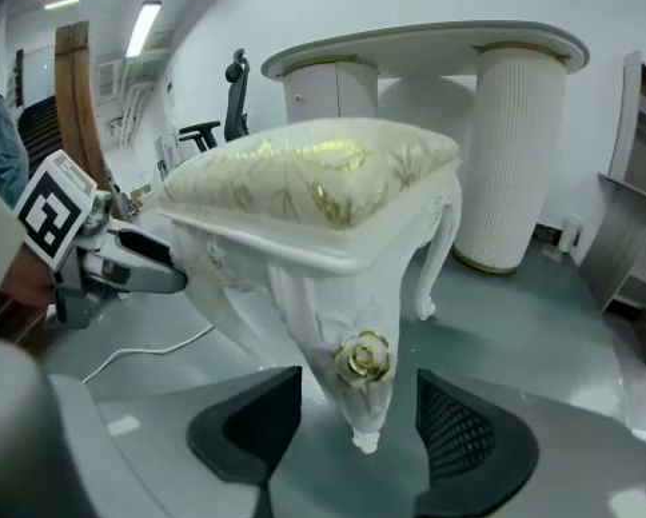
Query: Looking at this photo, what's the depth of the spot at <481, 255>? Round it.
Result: 0.57 m from the camera.
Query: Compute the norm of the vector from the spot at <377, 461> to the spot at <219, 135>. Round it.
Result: About 2.90 m, straight-line.
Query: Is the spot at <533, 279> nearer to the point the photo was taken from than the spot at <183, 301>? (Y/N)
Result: Y.
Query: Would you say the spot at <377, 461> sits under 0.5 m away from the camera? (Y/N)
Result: Y.
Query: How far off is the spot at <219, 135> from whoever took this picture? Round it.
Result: It's roughly 2.11 m from the lens.
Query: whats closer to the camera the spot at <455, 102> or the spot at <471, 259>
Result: Going with the spot at <471, 259>.
